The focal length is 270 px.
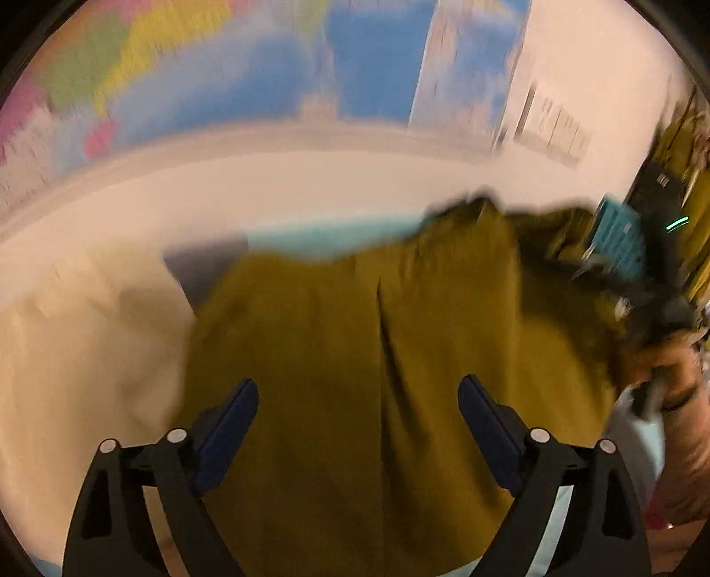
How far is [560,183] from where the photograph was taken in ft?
1.129

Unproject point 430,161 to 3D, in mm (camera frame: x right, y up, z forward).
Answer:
(78, 148, 245)

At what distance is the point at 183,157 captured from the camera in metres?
0.152

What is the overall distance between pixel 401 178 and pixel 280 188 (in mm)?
122

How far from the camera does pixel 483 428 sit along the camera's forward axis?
8.2 cm

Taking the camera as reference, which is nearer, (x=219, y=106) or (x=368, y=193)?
(x=219, y=106)

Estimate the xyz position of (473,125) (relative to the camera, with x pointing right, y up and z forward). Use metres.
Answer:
(0.124, 0.188, 0.219)

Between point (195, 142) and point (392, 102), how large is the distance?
0.161 m

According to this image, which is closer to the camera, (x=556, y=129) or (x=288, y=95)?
(x=288, y=95)

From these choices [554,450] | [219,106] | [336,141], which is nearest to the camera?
[554,450]

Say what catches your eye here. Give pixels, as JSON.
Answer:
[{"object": "teal basket", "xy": [621, 240]}, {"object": "olive-mustard garment", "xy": [355, 355]}, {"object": "cream garment", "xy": [80, 355]}]

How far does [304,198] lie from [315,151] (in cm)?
4.7

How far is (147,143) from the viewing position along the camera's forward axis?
12.7cm

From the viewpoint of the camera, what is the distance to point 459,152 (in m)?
0.244

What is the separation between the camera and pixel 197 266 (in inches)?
8.58

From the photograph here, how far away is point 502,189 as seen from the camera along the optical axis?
0.315 meters

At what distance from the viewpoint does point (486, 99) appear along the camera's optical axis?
194mm

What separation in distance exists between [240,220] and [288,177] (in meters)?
0.058
